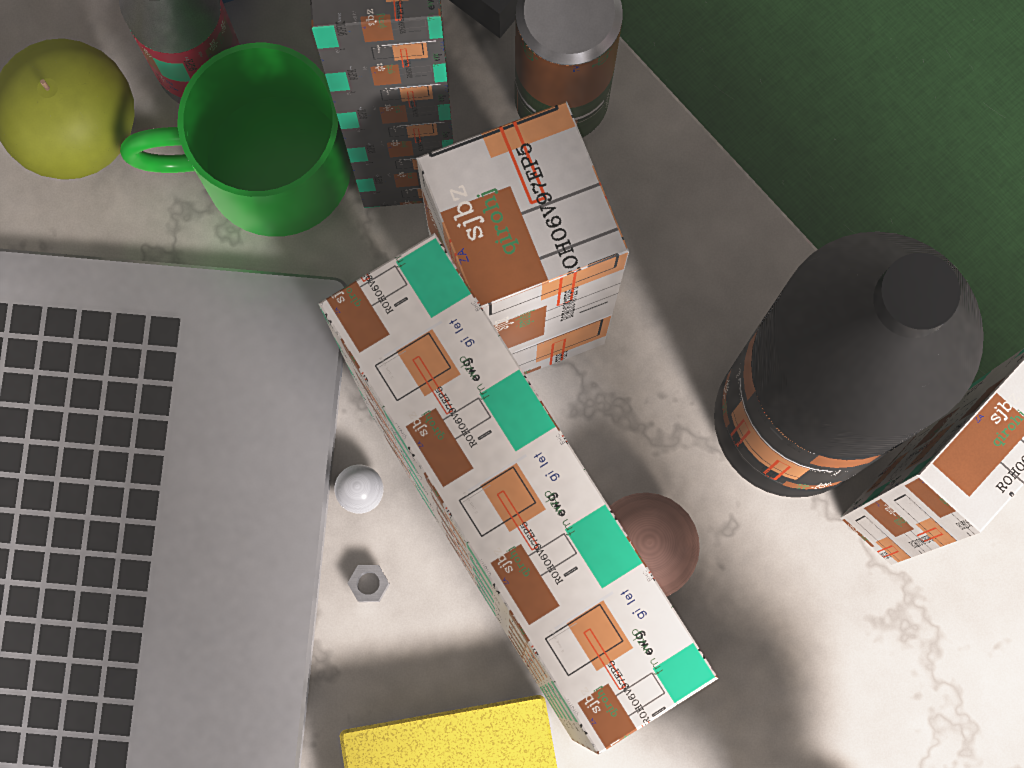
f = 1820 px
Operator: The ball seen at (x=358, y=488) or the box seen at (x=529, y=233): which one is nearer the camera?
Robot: The box sits closer.
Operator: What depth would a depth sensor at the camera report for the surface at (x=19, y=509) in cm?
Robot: Estimated at 97.6cm.
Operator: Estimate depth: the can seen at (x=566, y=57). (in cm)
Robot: Roughly 89.5cm.
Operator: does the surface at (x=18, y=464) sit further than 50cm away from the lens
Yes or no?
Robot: yes
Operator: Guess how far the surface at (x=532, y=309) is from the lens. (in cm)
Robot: It's about 83.9cm away.
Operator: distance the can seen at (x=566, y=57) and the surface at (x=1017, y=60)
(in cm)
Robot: About 91.0cm, straight-line.
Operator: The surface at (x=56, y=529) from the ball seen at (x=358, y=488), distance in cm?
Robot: Roughly 16.4cm.
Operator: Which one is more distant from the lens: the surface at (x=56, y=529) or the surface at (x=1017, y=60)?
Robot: The surface at (x=1017, y=60), by depth.
